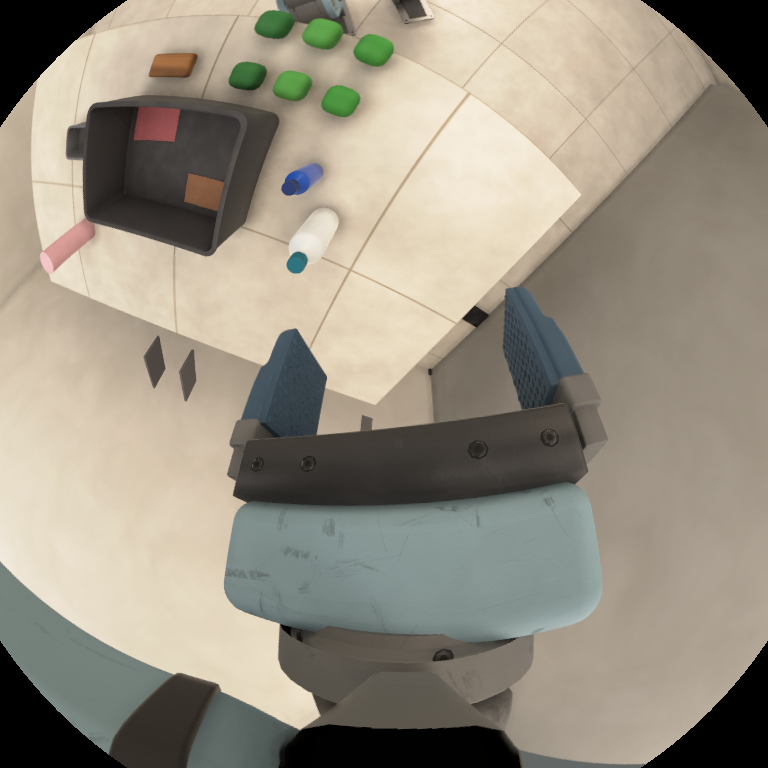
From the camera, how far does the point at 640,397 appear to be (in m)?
0.646

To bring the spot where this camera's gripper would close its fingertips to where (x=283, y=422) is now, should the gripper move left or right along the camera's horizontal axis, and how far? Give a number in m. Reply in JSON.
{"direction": "left", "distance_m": 0.049}

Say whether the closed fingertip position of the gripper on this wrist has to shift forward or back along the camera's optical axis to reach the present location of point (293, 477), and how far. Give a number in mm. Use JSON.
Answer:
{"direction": "back", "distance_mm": 61}

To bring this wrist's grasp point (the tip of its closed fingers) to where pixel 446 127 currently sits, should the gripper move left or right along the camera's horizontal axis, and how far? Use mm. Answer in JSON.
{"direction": "right", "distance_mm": 98}

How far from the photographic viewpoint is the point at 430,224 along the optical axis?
486 millimetres

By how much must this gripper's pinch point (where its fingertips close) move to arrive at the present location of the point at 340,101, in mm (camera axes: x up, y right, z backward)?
(406, -76, -133)

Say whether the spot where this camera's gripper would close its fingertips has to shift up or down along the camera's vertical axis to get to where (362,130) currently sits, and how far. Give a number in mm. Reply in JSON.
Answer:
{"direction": "up", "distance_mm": 415}

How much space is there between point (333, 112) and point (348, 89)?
1.86 inches

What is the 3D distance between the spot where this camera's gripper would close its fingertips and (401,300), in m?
0.544

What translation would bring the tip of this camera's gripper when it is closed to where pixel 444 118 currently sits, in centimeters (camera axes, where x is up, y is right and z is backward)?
(42.9, 9.3, -18.3)

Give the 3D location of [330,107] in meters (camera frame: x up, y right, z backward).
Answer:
(0.425, -0.082, -0.271)

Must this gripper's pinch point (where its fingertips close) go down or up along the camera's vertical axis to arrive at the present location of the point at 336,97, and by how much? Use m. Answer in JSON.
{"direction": "up", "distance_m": 0.411}

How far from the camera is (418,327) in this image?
707 mm

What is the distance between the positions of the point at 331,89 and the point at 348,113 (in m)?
0.053

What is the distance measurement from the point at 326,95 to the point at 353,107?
4.9cm

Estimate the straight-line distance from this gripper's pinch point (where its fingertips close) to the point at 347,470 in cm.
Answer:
7.9

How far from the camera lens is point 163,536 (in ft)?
2.323

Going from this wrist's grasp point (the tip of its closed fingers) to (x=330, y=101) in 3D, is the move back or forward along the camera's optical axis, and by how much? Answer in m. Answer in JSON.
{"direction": "forward", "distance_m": 0.132}

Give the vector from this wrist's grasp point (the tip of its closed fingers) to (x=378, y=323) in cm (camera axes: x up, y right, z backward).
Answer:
(13.3, -2.4, -57.4)

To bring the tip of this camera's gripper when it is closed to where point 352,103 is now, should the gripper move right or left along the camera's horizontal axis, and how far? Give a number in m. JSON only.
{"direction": "left", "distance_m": 0.058}
